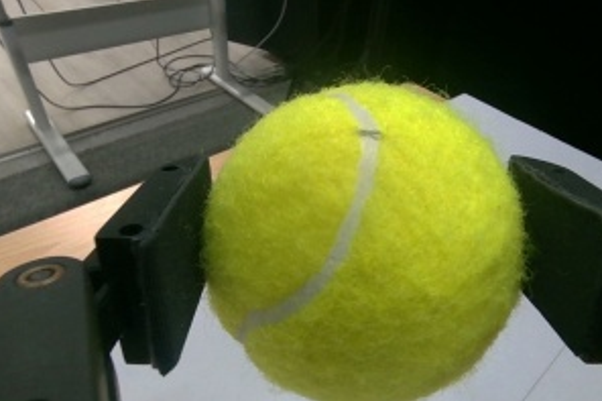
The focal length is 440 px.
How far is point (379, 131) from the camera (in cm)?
8.2
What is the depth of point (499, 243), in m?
0.085
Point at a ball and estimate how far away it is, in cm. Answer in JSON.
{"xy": [363, 228], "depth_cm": 7.7}
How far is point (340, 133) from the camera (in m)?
0.082
